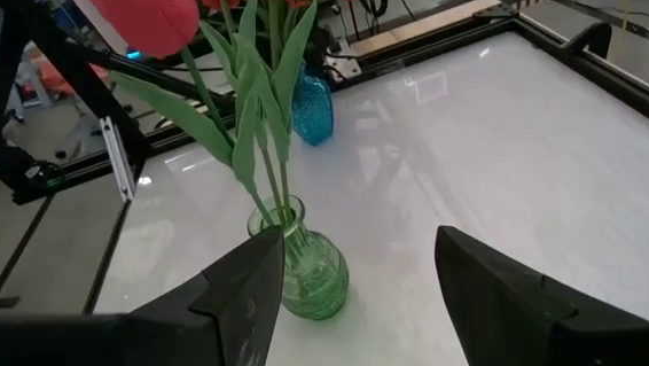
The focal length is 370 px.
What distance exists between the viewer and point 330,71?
0.70 meters

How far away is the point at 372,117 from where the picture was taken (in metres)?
0.60

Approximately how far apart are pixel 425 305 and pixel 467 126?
10.86 inches

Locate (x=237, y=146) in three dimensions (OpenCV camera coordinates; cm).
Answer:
(-4.9, -2.1, 21.0)

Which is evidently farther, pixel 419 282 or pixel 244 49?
pixel 419 282

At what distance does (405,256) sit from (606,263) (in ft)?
0.60

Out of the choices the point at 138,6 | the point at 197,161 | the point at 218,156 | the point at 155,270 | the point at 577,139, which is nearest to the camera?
the point at 138,6

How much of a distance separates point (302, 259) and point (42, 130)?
3.90m

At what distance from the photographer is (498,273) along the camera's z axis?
0.07 meters

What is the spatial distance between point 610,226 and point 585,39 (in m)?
0.33

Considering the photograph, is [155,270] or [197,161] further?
[197,161]

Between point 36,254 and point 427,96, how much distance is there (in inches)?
93.61

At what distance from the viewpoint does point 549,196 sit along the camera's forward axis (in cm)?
39.8

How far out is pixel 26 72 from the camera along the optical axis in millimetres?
2540

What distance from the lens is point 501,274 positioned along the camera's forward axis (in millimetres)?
74

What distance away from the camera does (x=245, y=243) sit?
0.09 metres

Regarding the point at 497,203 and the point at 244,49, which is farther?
the point at 497,203

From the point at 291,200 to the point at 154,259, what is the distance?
1.006 ft

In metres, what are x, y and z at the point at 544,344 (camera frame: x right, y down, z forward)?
(0.036, 0.027, 0.061)

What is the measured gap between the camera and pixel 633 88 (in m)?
0.46

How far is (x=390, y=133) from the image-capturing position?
0.56 metres

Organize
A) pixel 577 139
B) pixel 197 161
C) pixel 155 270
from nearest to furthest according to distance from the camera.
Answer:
1. pixel 577 139
2. pixel 155 270
3. pixel 197 161

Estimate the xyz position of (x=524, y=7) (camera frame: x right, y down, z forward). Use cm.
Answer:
(142.5, -125.0, 261.2)
